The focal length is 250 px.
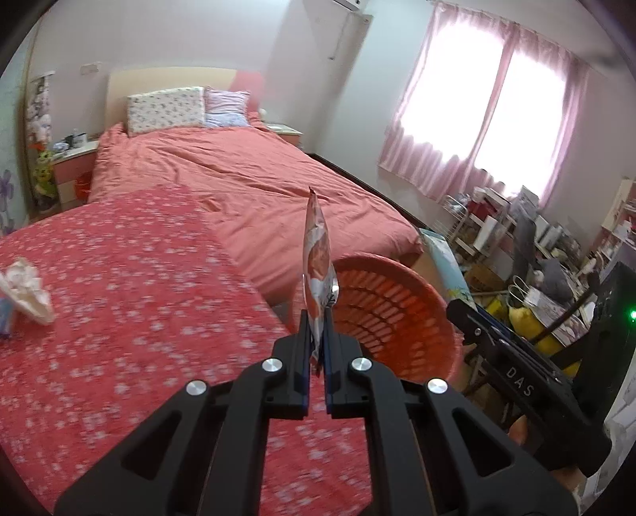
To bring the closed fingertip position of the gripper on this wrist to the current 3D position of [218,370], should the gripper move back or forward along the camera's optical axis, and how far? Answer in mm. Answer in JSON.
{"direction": "forward", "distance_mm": 65}

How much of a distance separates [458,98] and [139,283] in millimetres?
2570

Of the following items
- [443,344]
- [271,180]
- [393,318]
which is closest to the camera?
[443,344]

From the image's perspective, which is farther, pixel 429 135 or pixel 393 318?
pixel 429 135

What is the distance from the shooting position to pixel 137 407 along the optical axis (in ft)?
0.450

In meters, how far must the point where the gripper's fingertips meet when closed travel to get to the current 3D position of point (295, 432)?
0.122

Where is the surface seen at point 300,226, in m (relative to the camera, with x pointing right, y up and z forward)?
(-0.058, 0.117, 0.847)

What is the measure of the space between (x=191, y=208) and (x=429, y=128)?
7.762 ft

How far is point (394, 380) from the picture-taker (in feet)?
0.228

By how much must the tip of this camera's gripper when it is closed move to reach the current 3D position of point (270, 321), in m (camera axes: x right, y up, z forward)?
(-0.050, -0.031, 0.126)

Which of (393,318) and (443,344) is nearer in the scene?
(443,344)

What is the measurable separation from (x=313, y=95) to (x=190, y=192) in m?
2.748

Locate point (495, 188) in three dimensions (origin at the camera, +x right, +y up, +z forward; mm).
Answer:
(1570, 635, 1677)

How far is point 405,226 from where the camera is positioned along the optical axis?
1.163m

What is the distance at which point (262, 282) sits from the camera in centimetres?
64.2

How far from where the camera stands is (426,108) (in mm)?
1886

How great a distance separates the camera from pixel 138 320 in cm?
19.8

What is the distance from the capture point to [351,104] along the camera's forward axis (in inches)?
98.07

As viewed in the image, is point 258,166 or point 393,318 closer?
point 393,318

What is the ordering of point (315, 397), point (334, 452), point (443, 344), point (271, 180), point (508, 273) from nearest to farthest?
point (334, 452), point (315, 397), point (443, 344), point (271, 180), point (508, 273)

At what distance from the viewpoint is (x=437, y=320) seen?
0.372 m

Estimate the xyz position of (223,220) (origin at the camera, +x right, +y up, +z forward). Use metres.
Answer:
(-0.314, 0.136, 0.775)

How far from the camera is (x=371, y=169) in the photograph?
2.602 m

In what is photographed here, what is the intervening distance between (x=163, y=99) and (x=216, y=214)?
1435mm

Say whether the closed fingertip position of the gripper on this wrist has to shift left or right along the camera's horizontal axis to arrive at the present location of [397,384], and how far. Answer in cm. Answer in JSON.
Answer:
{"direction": "right", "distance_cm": 2.6}

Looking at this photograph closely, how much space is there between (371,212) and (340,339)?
1.106 meters

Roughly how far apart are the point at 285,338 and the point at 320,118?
127.96 inches
